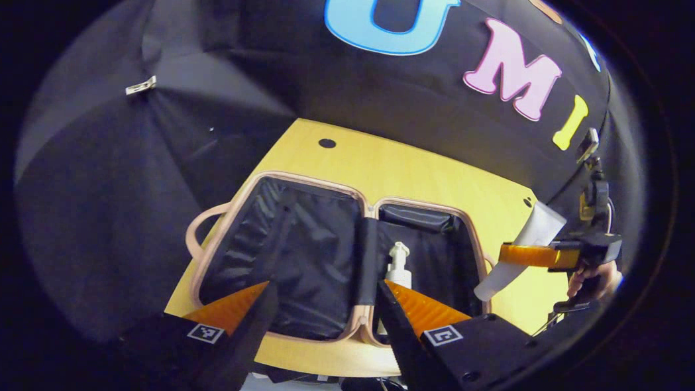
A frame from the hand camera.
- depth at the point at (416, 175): 0.64m
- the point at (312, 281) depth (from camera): 0.28m
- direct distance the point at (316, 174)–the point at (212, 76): 0.49m
